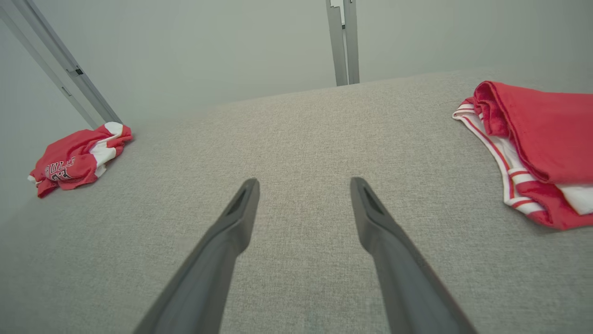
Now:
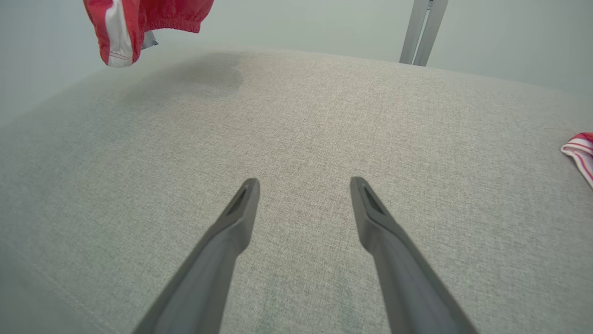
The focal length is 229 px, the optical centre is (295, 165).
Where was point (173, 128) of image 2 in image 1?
[142, 192]
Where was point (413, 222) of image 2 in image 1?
[338, 208]
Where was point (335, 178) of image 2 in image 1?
[275, 193]
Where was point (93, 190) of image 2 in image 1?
[81, 263]
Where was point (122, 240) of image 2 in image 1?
[110, 296]
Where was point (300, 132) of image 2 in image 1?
[245, 165]
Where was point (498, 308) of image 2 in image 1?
hidden
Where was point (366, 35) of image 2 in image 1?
[302, 71]
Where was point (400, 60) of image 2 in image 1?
[336, 84]
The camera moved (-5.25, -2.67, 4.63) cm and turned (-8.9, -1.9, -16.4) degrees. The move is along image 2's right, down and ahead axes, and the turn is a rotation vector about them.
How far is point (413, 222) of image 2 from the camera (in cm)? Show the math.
In image 1: (338, 208)
Lens distortion: small
With the camera's turn undone = (338, 208) rotated by (8.9, 1.9, 16.4) degrees = (336, 184)
Parallax in x = 336 - 413 = -77 px
Pixels from centre = 336 - 295 = 41 px
Depth = (focal length × move right - pixels from centre × move ahead) / parallax = (229 × (-5.25) - 41 × 4.63) / (-77) = (-1202.25 - 189.83) / (-77) = -1392.08 / (-77) = 18.1 cm
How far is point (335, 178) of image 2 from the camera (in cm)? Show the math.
In image 1: (275, 193)
Lens distortion: small
With the camera's turn undone = (275, 193) rotated by (8.9, 1.9, 16.4) degrees = (281, 152)
Parallax in x = 281 - 335 = -54 px
Pixels from centre = 281 - 295 = -14 px
Depth = (focal length × move right - pixels from centre × move ahead) / parallax = (229 × (-5.25) - (-14) × 4.63) / (-54) = (-1202.25 - (-64.82)) / (-54) = -1137.43 / (-54) = 21.1 cm
